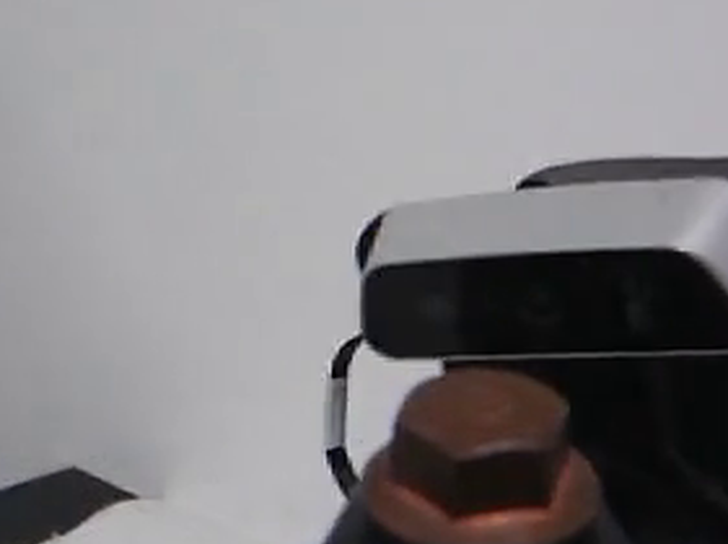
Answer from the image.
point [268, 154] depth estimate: 83.7 cm
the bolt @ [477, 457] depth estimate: 9.5 cm
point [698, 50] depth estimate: 67.4 cm
